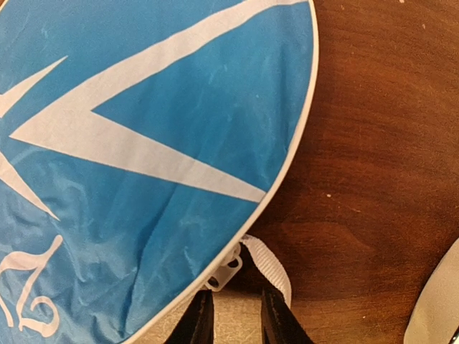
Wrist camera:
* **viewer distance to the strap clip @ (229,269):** 10.1 cm
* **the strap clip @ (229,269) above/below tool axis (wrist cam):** up: 0.7 cm
